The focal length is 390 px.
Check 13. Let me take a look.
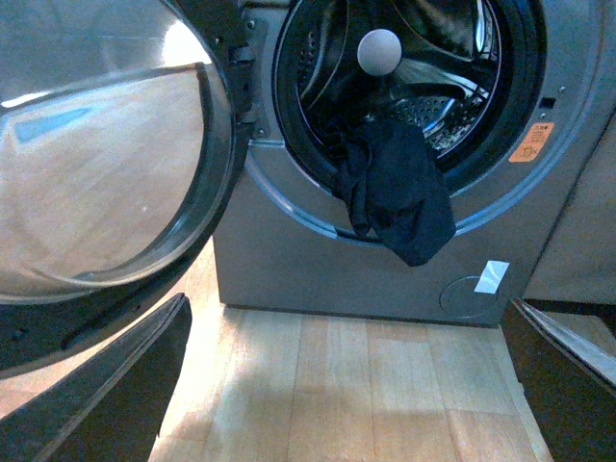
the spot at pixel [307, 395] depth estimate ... 27 in
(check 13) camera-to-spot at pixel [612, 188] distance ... 23 in
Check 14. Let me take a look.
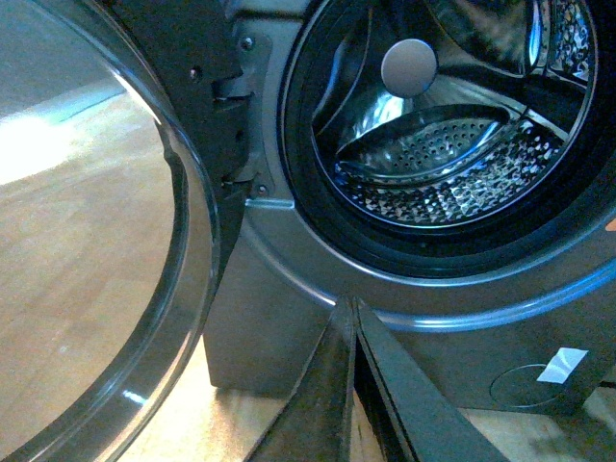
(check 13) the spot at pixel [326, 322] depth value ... 32 in
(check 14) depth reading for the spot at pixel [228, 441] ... 23 in
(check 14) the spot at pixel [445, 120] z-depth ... 32 in
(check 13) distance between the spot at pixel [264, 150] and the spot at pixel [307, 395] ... 17 in
